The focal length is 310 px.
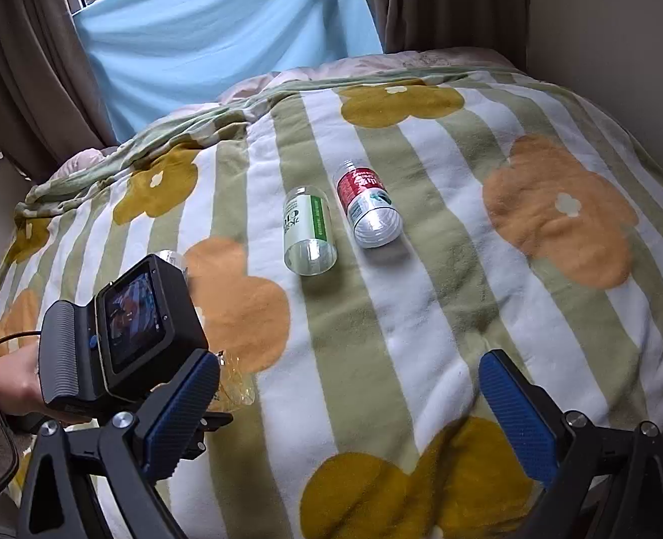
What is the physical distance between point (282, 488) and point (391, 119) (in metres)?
0.530

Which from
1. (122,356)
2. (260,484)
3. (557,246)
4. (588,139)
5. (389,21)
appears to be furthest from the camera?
(389,21)

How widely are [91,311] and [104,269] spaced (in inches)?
15.24

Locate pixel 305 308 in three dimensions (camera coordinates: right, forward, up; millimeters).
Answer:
(-28, 329, -42)

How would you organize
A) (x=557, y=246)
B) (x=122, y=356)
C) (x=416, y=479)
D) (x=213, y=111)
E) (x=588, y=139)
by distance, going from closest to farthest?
1. (x=122, y=356)
2. (x=416, y=479)
3. (x=557, y=246)
4. (x=588, y=139)
5. (x=213, y=111)

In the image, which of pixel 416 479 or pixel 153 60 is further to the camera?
pixel 153 60

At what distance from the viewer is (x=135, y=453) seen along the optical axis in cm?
6.2

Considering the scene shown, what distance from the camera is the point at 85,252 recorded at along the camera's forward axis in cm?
48.4

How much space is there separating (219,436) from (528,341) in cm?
32.5

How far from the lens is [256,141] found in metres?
0.540

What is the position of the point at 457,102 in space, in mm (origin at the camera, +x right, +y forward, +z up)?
(221, 457, 297)

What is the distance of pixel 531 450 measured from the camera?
0.066 m

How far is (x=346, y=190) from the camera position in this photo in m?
0.358

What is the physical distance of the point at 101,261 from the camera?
46.2 centimetres

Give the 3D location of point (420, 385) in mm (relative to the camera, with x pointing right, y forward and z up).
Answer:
(80, 258, -105)

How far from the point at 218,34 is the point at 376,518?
1197 mm

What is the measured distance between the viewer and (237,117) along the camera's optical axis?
58.3cm

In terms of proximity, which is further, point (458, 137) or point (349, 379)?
point (458, 137)

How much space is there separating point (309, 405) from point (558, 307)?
27.7 centimetres

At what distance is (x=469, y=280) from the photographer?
12.19 inches

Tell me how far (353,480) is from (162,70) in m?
1.197

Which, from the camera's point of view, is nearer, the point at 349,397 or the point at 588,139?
the point at 349,397

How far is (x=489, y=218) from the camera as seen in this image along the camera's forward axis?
0.343 metres
